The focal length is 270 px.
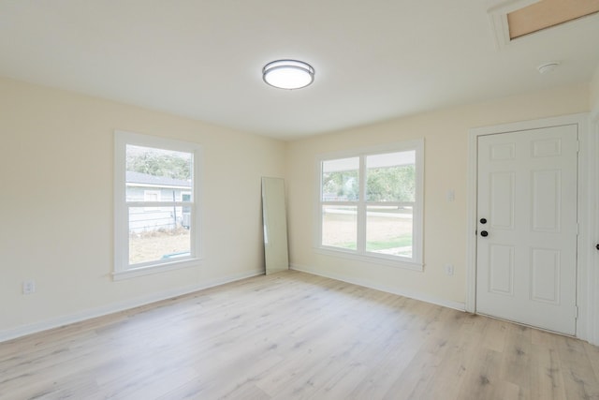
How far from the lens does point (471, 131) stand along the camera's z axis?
320cm

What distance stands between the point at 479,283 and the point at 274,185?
3.48 metres

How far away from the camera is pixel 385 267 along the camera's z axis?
396 centimetres

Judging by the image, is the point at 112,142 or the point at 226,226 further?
the point at 226,226

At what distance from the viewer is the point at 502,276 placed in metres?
3.02

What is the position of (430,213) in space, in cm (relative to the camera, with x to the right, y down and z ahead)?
(173, 17, 355)

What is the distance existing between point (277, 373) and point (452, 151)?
10.3ft

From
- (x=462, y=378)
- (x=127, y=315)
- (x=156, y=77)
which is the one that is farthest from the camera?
(x=127, y=315)

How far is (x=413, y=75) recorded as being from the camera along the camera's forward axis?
248cm

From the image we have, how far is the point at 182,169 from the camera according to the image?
12.8ft

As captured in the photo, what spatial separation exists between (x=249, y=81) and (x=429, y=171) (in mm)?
2525

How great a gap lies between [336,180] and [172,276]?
2944 millimetres

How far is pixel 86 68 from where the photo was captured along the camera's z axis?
94.6 inches

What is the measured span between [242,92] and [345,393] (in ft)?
9.43

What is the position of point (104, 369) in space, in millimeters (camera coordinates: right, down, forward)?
(-1527, 1325, 2098)

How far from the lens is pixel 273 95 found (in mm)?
2986

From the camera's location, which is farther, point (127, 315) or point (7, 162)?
point (127, 315)

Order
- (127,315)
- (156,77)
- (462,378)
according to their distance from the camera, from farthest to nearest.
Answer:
(127,315) > (156,77) > (462,378)

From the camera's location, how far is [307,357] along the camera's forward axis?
7.49 ft

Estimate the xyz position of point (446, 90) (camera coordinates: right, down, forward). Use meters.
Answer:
(1.55, -1.15, 2.81)

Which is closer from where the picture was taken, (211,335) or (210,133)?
(211,335)

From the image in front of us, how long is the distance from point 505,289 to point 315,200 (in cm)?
293

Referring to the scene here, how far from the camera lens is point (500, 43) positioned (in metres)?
1.96
